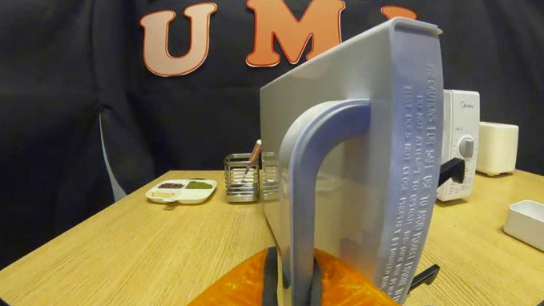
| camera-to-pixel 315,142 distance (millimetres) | 100 |
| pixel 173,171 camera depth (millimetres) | 866 |
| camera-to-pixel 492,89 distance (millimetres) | 727 |
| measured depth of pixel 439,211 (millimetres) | 399 |
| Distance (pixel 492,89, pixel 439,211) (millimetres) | 788 |
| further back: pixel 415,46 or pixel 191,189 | pixel 191,189 |
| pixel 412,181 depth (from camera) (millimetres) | 96 |
